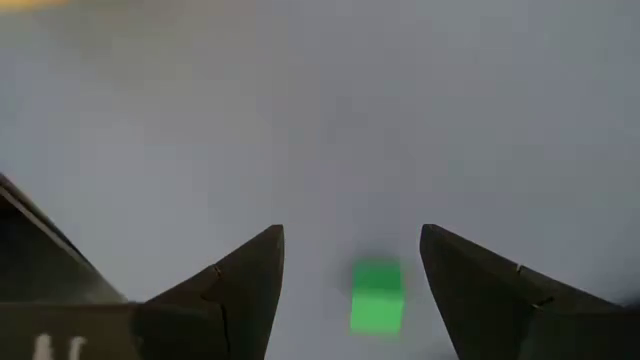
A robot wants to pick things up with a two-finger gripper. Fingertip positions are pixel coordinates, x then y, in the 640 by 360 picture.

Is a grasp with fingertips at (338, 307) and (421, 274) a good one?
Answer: Yes

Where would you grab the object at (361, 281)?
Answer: [[336, 285], [417, 295]]

